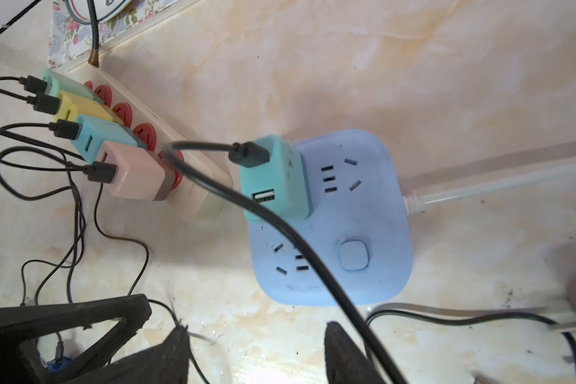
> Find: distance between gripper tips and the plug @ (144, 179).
14.1 centimetres
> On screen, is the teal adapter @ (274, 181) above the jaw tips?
yes
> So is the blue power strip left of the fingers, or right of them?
right
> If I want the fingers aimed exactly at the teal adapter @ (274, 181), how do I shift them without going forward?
right by 0.8 centimetres, then up by 3.5 centimetres
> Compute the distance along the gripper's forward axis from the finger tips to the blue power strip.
6.4 centimetres
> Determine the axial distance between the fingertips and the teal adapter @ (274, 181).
5.5 centimetres
